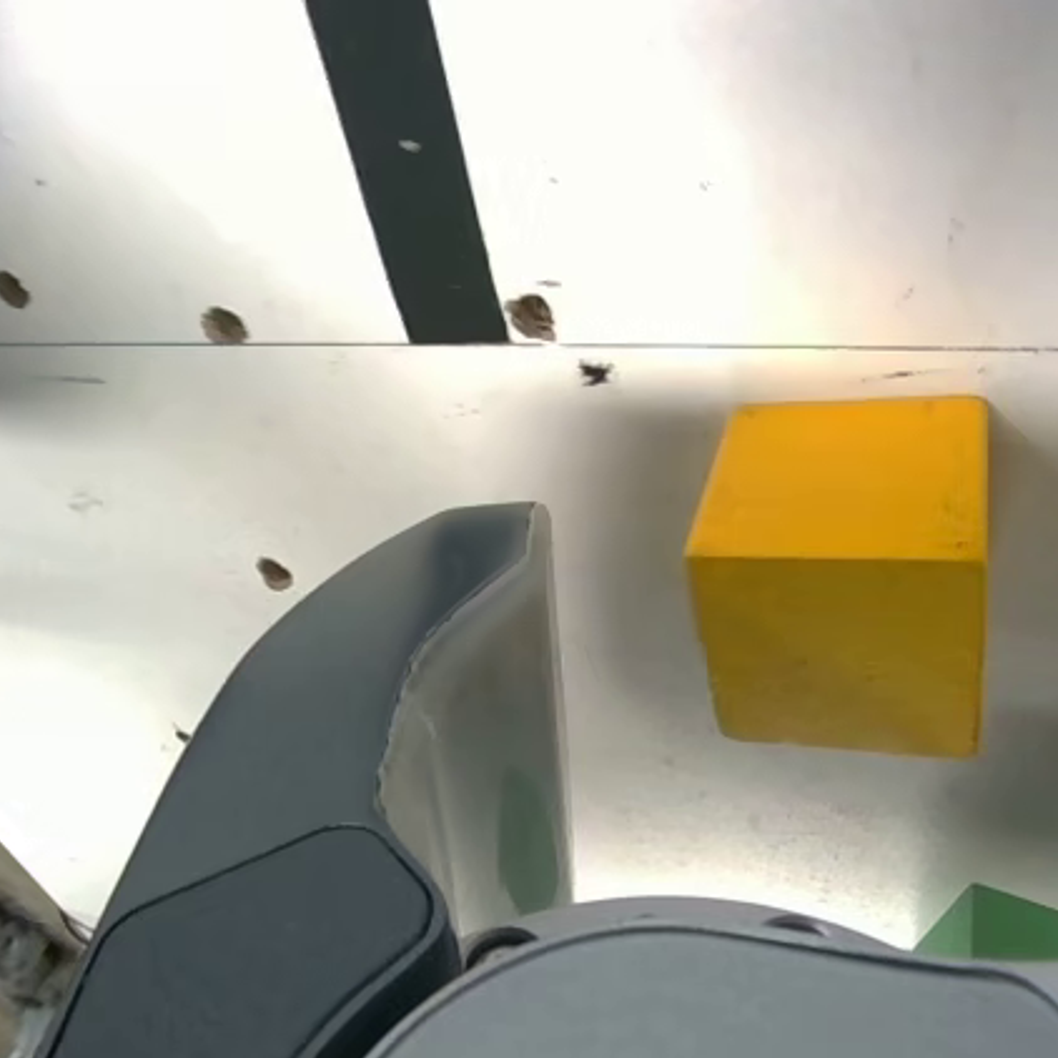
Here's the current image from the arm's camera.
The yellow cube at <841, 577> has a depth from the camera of 13.3 cm.
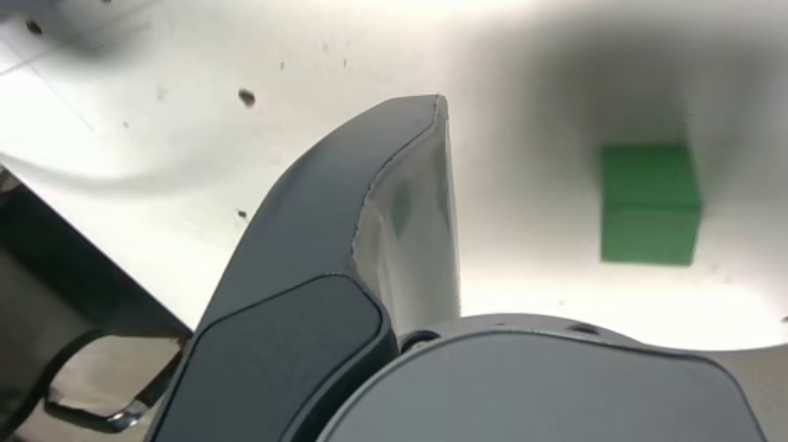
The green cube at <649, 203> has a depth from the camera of 23.6 cm.
